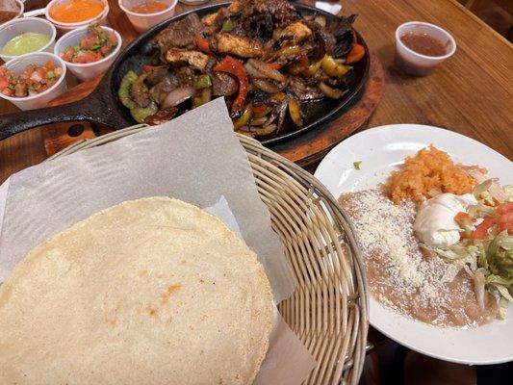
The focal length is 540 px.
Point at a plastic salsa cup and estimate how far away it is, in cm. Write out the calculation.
Pixel: (417, 58)
Endpoints: (396, 58), (451, 37)
Size in pixels = sqrt((451 - 396)^2 + (58 - 37)^2) = 59 px
Actual size ≈ 6.4 cm
Depth = focal length * actual size / size in pixels = 540 * 6.4 / 59 = 58.6 cm
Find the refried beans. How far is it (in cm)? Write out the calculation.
Pixel: (410, 266)
Endpoints: (343, 194), (468, 325)
Size in pixels = sqrt((468 - 343)^2 + (325 - 194)^2) = 181 px
Actual size ≈ 14.8 cm
Depth = focal length * actual size / size in pixels = 540 * 14.8 / 181 = 44.2 cm
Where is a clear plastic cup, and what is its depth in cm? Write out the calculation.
Pixel: (87, 66)
Endpoints: (55, 45), (113, 62)
Size in pixels = sqrt((113 - 55)^2 + (62 - 45)^2) = 60 px
Actual size ≈ 6.4 cm
Depth = focal length * actual size / size in pixels = 540 * 6.4 / 60 = 57.6 cm
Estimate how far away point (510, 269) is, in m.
0.428
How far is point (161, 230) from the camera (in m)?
0.389
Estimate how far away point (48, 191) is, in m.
0.410
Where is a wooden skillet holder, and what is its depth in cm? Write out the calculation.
Pixel: (291, 148)
Endpoints: (42, 131), (369, 116)
Size in pixels = sqrt((369 - 42)^2 + (131 - 116)^2) = 327 px
Actual size ≈ 31.2 cm
Depth = focal length * actual size / size in pixels = 540 * 31.2 / 327 = 51.5 cm
